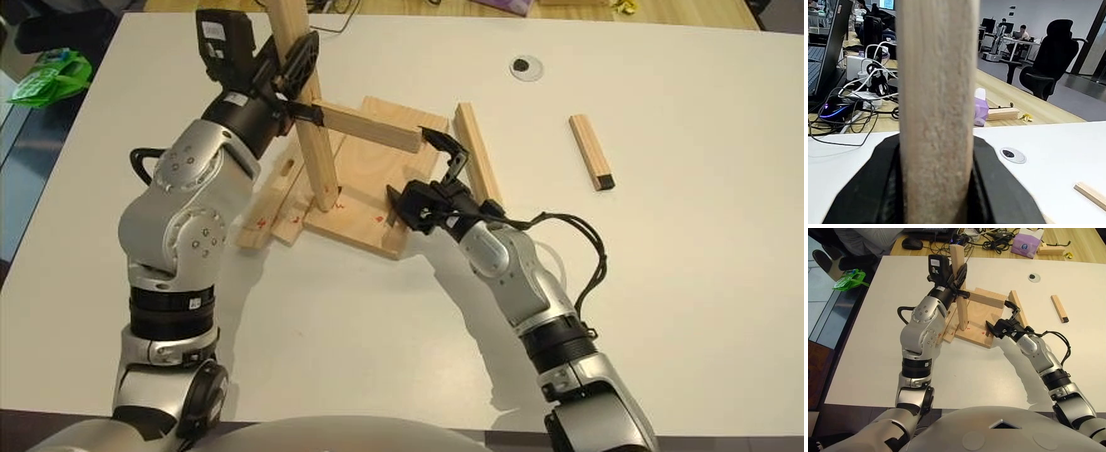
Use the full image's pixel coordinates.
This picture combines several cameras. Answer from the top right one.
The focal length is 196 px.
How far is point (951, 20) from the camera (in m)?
0.057
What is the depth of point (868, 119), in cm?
49.2
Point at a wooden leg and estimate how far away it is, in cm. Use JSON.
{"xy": [936, 68], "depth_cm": 5.9}
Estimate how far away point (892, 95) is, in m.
0.577
